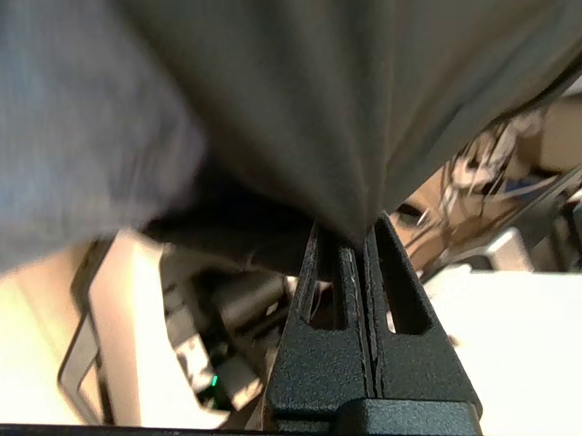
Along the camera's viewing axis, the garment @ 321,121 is 4.7 in out.
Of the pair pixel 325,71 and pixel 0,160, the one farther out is pixel 0,160.
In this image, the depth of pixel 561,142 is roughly 44.4 in.
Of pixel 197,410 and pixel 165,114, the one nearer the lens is pixel 165,114.
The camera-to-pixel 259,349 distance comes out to 25.5 in.
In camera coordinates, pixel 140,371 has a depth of 19.8 in.
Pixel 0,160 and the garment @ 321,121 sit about 4.5 in from each other.
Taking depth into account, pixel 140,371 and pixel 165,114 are 16.8 in apart.
